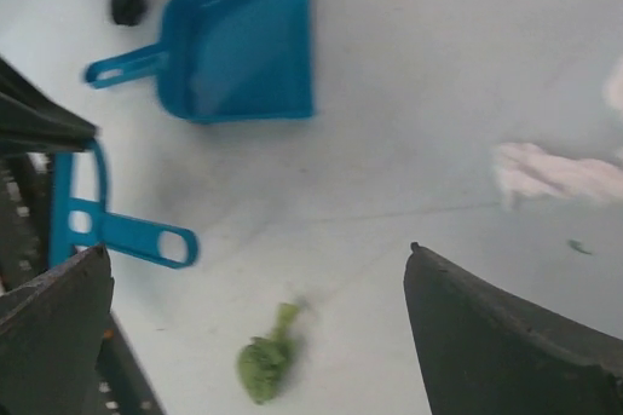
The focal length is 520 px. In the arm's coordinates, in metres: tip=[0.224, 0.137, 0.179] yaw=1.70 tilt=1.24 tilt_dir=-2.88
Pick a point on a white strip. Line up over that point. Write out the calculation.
White strip: at (593, 167)
Going straight down, the gripper lands at: (367, 314)
Gap right in the image ≈ 0.126 m
Gap up in the image ≈ 0.072 m
Image right, in the arm's axes = (cos(yaw), sin(yaw)) = (cos(1.70), sin(1.70)) = (-0.129, 0.992)
Image up, in the arm's axes = (-sin(yaw), cos(yaw)) = (-0.992, -0.129)
Move = gap right × image right + gap up × image up = 0.126 × (-0.129, 0.992) + 0.072 × (-0.992, -0.129) = (-0.088, 0.116) m
New position = tip + move = (0.224, 0.137) + (-0.088, 0.116) = (0.136, 0.253) m
Distance to move = √((-0.088)² + 0.116²) = 0.146 m
Lined up before the move (within 0.02 m)? 0.146 ≥ 0.02, so no
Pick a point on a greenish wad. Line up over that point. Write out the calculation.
Greenish wad: at (266, 361)
Going straight down, the gripper lands at: (367, 314)
Gap right in the image ≈ -0.056 m
Gap up in the image ≈ -0.025 m
Image right, in the arm's axes = (cos(yaw), sin(yaw)) = (cos(1.70), sin(1.70)) = (-0.129, 0.992)
Image up, in the arm's axes = (-sin(yaw), cos(yaw)) = (-0.992, -0.129)
Move = gap right × image right + gap up × image up = -0.056 × (-0.129, 0.992) + (-0.025) × (-0.992, -0.129) = (0.032, -0.052) m
New position = tip + move = (0.224, 0.137) + (0.032, -0.052) = (0.256, 0.085) m
Distance to move = √(0.032² + (-0.052)²) = 0.061 m
Lined up before the move (within 0.02 m)? 0.061 ≥ 0.02, so no
